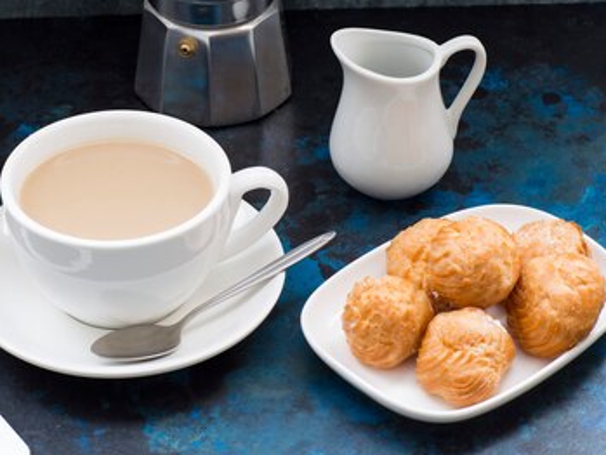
Prompt: Where along the depth axis is the white milk jug, counting from the camera, in centimeters?
Response: 107.9cm

Prompt: Between the white milk jug near (396, 110) and the white square plate near (401, 375), what's the distance, in centimeters?
Response: 14.4cm

Prompt: Length of the straight line joining the metal spoon near (172, 334) and the spot at pixel (148, 70), in centimeters?
Response: 21.2cm

Prompt: Is the metal spoon more distant from the camera than 210cm? Write 1 for yes and 0 for no.
Response: 0

Prompt: What is the distance between the camera and the white coffee cup, in centimeters?
Response: 98.1cm

Prompt: what depth is the white square plate at
[centimeters]
Response: 99.9cm

Prompt: Range to the spot at pixel (523, 365), in centimeters?
Response: 100.1cm

